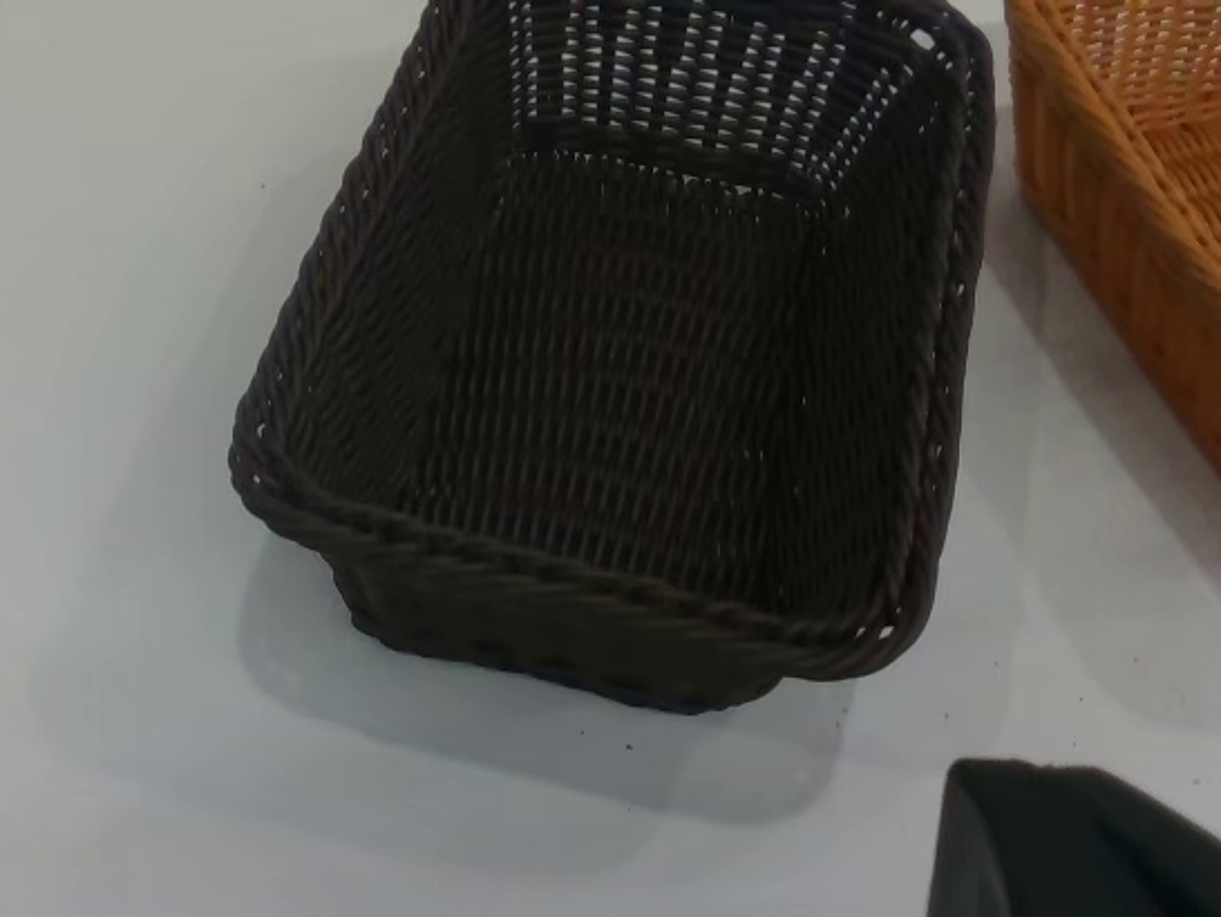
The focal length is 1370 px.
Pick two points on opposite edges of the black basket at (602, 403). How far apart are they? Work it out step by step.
Actual size ≈ 20.6 cm
Edges: (292, 295), (963, 374)
Size in the image = √((963 - 292)² + (374 - 295)²) = 676 px
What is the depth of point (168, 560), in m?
0.482
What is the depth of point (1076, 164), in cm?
54.8
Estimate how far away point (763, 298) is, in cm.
55.6
